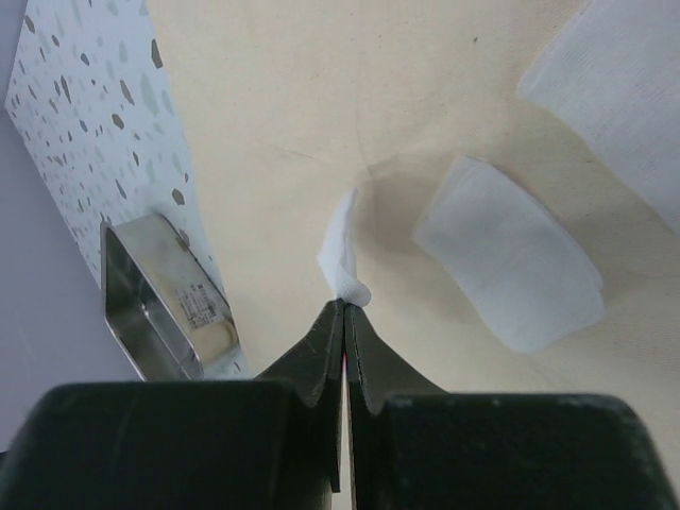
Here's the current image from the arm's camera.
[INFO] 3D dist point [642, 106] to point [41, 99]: 0.572 metres
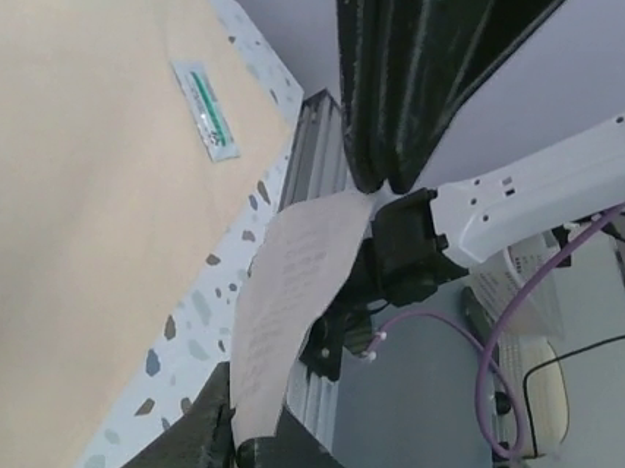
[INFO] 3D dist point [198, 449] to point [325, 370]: 0.458 metres
